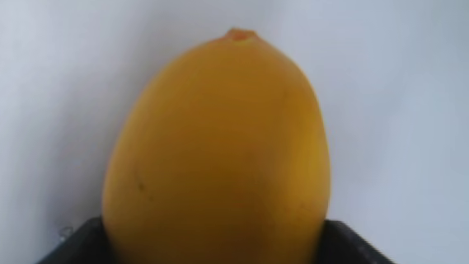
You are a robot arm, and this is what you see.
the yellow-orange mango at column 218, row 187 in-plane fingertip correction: 1 mm right / 31 mm up
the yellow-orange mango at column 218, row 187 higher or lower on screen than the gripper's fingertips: higher
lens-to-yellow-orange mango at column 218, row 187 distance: 90 mm
